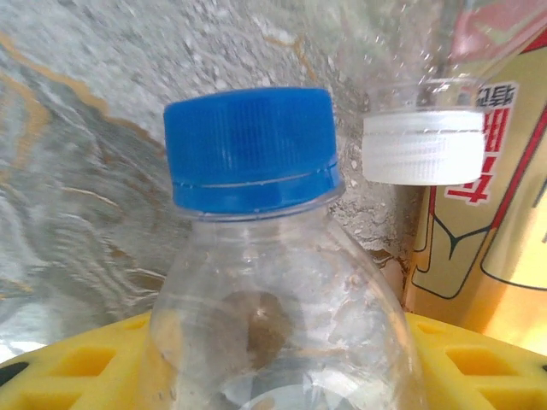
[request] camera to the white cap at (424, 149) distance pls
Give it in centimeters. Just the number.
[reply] 8.3
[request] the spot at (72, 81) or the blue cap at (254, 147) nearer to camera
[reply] blue cap at (254, 147)
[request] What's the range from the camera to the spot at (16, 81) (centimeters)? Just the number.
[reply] 7.9
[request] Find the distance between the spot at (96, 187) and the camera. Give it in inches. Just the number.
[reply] 3.5
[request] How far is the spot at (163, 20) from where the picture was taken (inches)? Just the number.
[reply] 3.5
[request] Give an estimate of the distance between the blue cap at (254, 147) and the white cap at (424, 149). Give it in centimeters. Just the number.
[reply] 4.8
